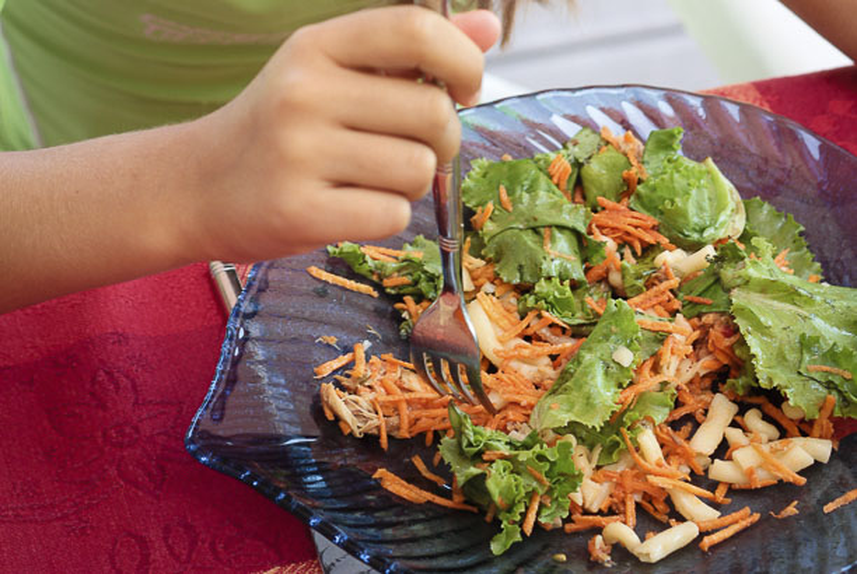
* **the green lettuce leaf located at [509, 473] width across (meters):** 0.05
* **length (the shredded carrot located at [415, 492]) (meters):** 0.04
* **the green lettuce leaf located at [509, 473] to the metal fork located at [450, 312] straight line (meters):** 0.07
